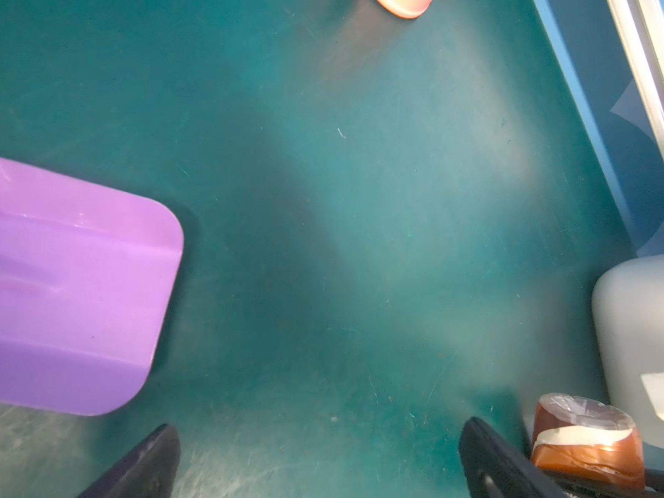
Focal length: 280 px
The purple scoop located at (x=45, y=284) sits 0.10 m from the camera.
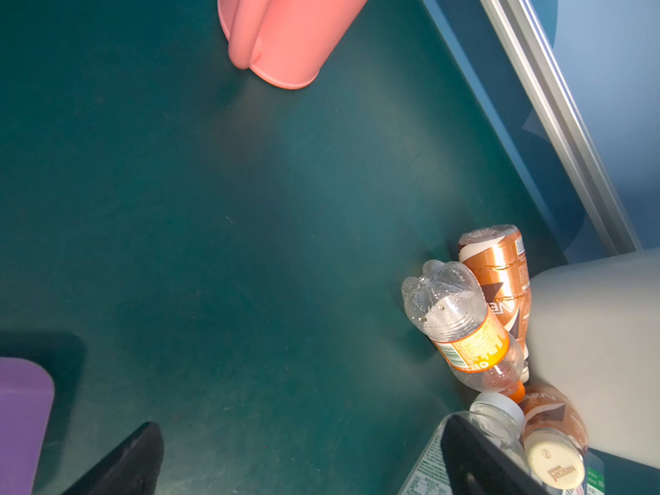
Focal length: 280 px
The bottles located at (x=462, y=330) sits 0.23 m from the camera.
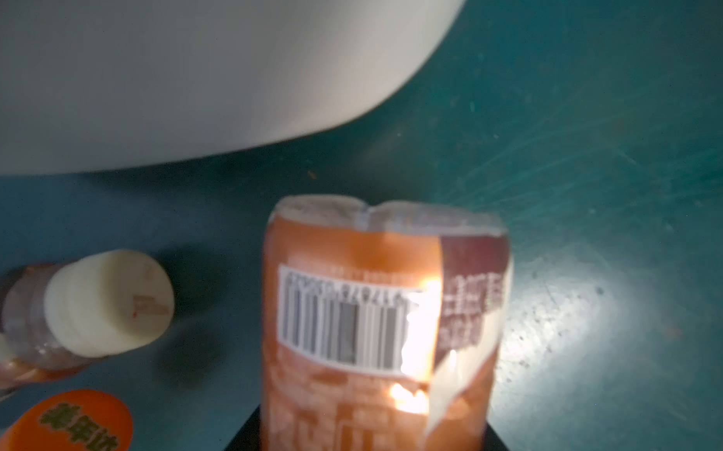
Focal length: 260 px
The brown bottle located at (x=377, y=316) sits 0.05 m from the camera.
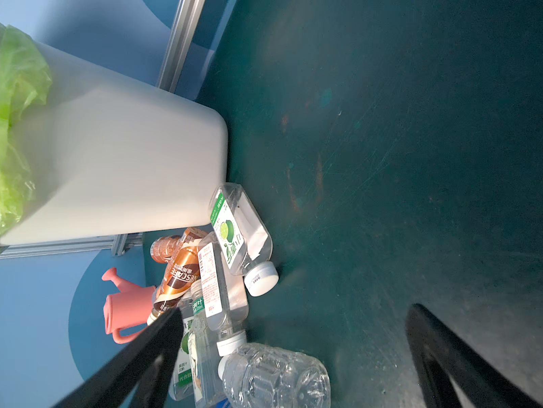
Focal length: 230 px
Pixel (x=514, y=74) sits 0.13 m from the camera.
